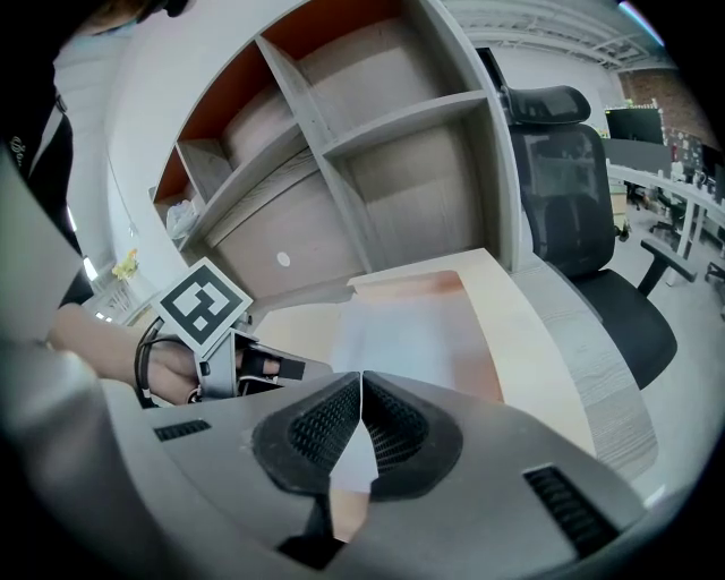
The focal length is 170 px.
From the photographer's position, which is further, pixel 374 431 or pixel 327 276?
pixel 327 276

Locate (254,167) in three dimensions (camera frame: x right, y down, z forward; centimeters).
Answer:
(-20.7, -23.4, 25.7)

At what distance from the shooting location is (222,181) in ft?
1.09

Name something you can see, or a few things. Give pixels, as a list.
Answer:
- shelf [374, 125]

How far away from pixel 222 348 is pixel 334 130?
1.336 feet

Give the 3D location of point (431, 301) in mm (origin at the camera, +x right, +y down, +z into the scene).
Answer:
(113, 23, 266)

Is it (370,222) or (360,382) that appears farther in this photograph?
(370,222)

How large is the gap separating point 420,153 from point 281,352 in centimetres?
40.2

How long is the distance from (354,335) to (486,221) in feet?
1.16

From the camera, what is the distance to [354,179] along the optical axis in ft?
1.08

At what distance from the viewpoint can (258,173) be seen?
302mm

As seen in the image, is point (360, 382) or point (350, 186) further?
point (350, 186)

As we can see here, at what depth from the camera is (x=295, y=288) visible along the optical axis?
1.880ft

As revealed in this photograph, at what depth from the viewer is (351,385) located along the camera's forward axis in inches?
3.70

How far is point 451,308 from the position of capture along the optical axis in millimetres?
235

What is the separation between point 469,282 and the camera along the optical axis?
184 mm

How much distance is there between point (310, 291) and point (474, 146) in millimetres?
525

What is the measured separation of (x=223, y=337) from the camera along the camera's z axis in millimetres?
112
